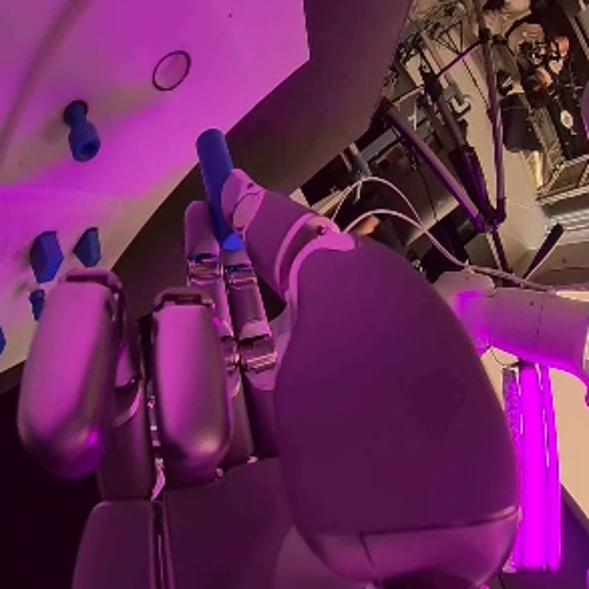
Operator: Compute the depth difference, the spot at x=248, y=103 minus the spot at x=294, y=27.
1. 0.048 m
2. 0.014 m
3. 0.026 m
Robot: 1.
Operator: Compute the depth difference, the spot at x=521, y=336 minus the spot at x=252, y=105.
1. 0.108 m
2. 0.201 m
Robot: 1.
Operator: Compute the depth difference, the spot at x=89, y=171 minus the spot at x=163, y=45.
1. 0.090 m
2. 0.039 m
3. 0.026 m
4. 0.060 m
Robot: 3.
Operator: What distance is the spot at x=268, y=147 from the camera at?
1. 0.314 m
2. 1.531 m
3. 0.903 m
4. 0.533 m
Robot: 1.
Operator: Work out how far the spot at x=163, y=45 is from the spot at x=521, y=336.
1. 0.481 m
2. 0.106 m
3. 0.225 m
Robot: 1.
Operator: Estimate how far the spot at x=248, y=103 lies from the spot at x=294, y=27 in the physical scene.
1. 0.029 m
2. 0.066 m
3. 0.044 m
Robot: 2.
